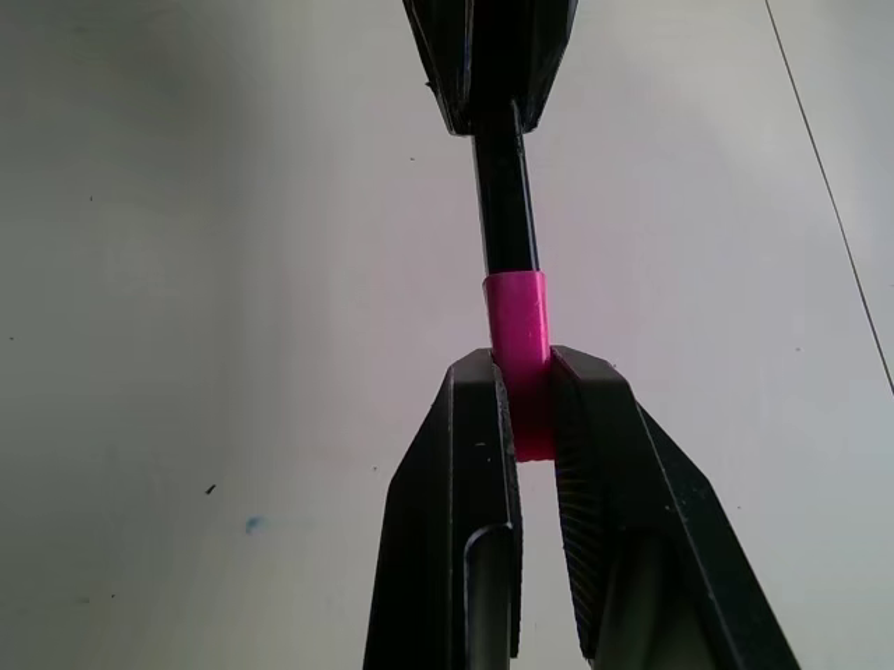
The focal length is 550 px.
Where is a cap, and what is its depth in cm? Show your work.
Location: (517, 351)
Edge pixels: (514, 272), (529, 459)
Size in pixels = sqrt((529 - 514)^2 + (459 - 272)^2) = 188 px
Actual size ≈ 3.1 cm
Depth = focal length * actual size / size in pixels = 550 * 3.1 / 188 = 9.1 cm
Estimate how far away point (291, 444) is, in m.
0.139
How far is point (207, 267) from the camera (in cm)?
15.2
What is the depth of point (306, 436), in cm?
14.0
